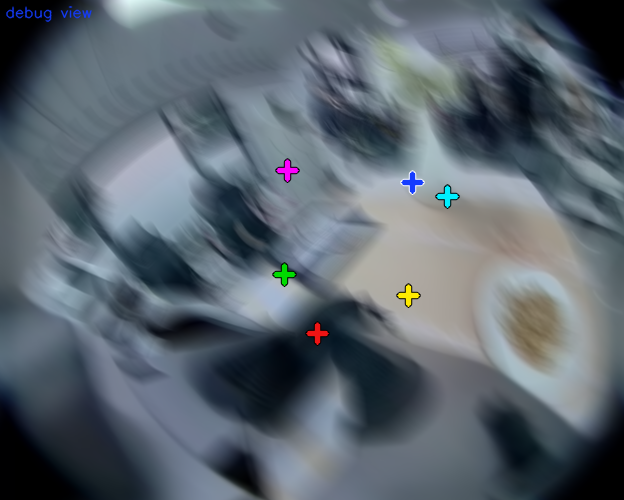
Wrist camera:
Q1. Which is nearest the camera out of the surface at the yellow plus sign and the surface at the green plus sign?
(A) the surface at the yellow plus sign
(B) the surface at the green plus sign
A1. (A) the surface at the yellow plus sign

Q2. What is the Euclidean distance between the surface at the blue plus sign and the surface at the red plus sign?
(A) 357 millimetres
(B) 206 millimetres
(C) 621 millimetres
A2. (A) 357 millimetres

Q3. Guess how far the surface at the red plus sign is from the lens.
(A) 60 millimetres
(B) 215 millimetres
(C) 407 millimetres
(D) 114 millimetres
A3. (D) 114 millimetres

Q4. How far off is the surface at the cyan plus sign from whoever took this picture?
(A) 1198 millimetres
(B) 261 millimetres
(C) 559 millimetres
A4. (B) 261 millimetres

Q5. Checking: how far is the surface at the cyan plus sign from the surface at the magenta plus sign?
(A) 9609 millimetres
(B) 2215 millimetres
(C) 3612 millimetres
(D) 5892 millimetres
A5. (B) 2215 millimetres

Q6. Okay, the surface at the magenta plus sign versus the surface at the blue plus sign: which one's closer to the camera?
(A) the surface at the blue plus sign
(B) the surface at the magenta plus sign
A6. (A) the surface at the blue plus sign

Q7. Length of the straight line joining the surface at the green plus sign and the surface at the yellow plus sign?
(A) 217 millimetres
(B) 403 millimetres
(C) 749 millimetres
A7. (A) 217 millimetres

